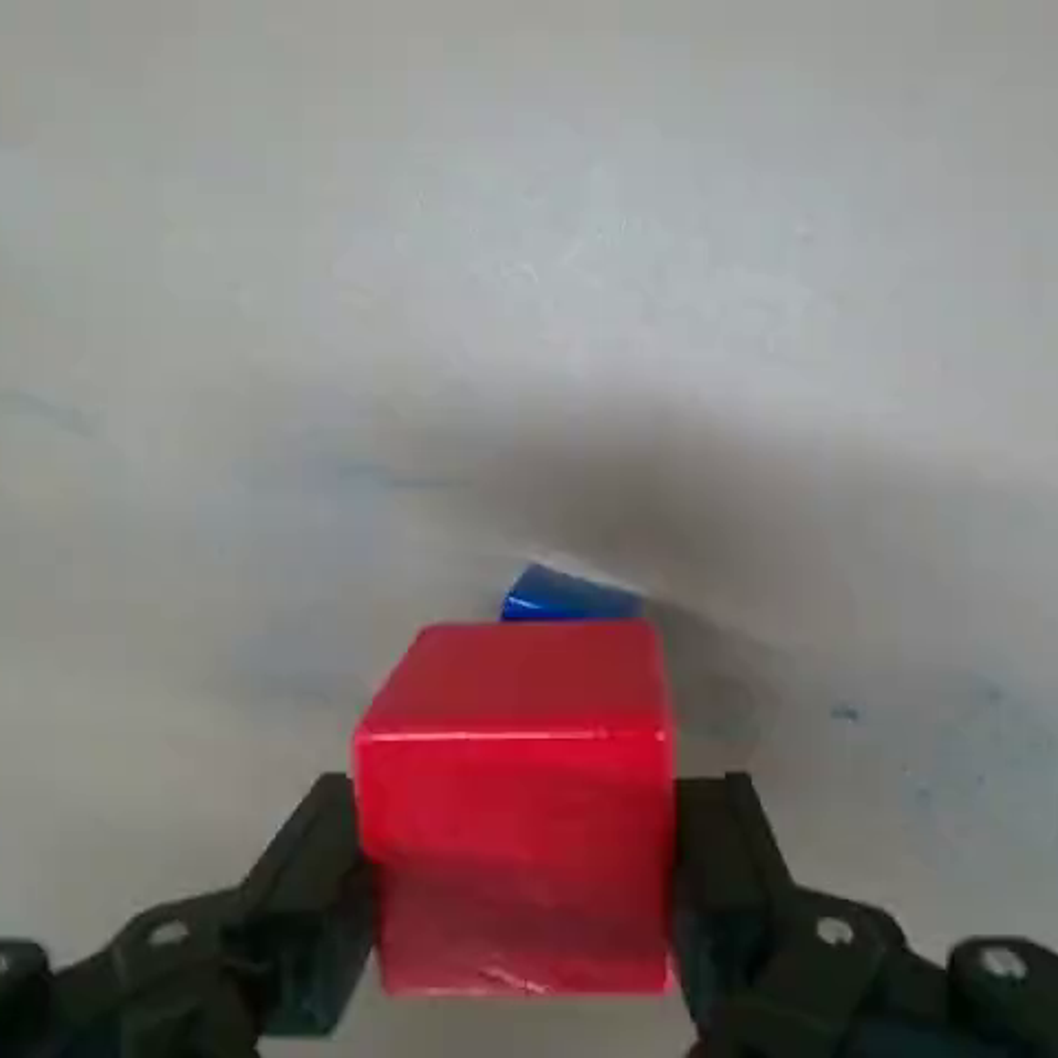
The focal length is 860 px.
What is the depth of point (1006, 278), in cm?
21.1
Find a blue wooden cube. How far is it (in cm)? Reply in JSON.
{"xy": [558, 594], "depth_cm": 21.3}
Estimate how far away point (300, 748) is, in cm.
24.5
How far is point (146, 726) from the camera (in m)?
0.247
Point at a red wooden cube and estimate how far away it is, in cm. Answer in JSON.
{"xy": [516, 792], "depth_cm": 11.7}
